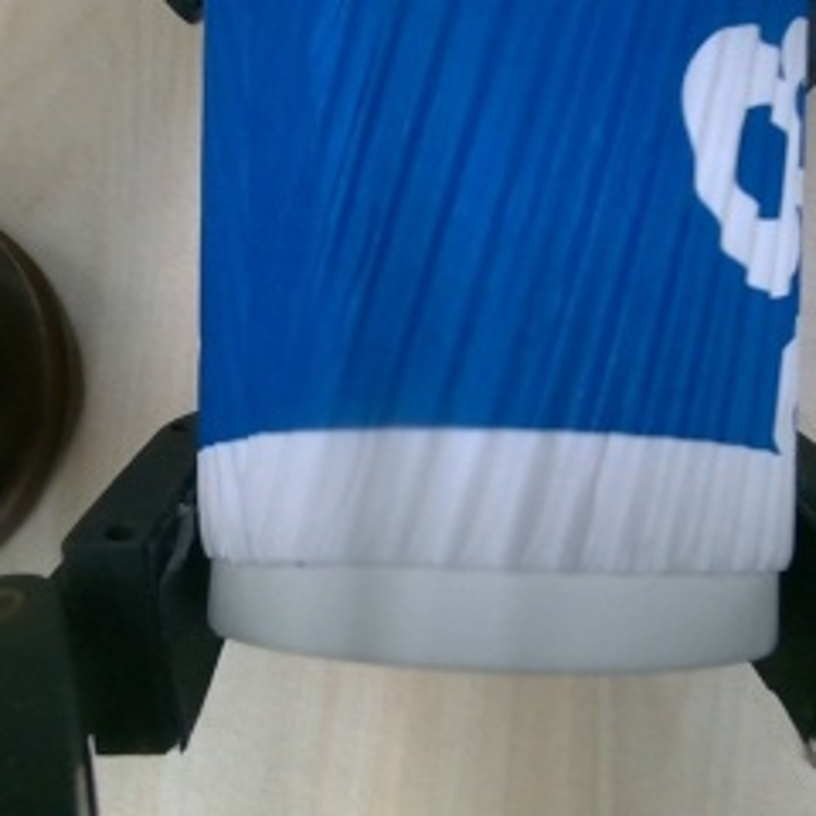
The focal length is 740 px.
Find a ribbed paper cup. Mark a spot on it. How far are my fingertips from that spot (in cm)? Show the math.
Where the fingertips would meet: pixel (461, 457), depth: about 11.4 cm
Ribbed paper cup: pixel (504, 171), depth: about 5.3 cm
Forward = object depth - fingertip depth = 5.3 - 11.4 = -6.1 cm
Right of the fingertips: about -0.2 cm
Down from the fingertips: about -2.5 cm
Total distance = sqrt(forward^2 + right^2 + down^2) = sqrt((-6.1)^2 + (-0.2)^2 + (-2.5)^2) = 6.6 cm
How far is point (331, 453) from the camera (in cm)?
5.8
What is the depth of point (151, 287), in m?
0.191
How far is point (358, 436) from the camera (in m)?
0.057
